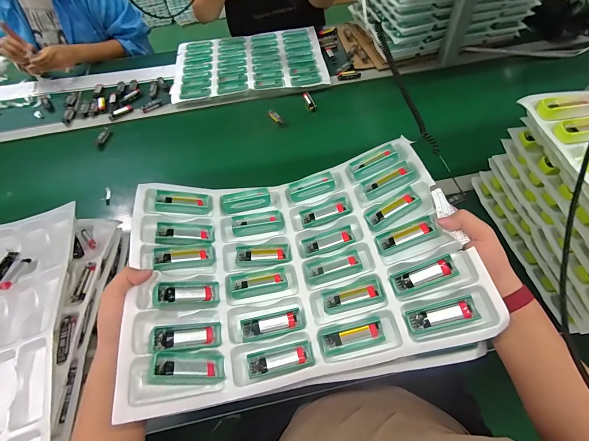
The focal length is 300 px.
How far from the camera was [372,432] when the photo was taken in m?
0.35

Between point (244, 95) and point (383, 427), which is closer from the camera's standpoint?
point (383, 427)

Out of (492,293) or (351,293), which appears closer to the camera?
(492,293)

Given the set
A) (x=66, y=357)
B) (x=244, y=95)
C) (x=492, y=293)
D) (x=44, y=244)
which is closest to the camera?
(x=492, y=293)

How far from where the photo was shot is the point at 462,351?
39.8cm

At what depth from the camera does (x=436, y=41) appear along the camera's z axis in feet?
2.88

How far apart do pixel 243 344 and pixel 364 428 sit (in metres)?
0.18

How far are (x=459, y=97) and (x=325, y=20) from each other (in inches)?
24.53

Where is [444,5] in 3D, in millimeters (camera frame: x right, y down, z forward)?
(421, -603, 810)

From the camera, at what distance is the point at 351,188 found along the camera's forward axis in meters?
0.49

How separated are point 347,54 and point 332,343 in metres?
0.91

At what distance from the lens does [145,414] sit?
1.049 ft

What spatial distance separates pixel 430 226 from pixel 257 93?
0.68 metres

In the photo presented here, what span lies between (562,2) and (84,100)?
1456 mm

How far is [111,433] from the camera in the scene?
0.34m

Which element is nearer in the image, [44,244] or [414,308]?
[414,308]

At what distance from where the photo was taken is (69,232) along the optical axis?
0.54 metres

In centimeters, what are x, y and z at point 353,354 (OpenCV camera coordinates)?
(7.5, 16.9, 38.5)

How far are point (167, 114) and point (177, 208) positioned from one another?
20.60 inches

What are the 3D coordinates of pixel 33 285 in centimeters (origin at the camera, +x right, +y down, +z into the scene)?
(-42.4, 10.5, 50.7)

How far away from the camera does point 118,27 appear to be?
40.33 inches

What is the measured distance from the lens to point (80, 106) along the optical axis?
0.90 m

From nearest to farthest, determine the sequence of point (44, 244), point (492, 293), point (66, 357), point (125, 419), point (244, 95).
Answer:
point (125, 419), point (492, 293), point (66, 357), point (44, 244), point (244, 95)
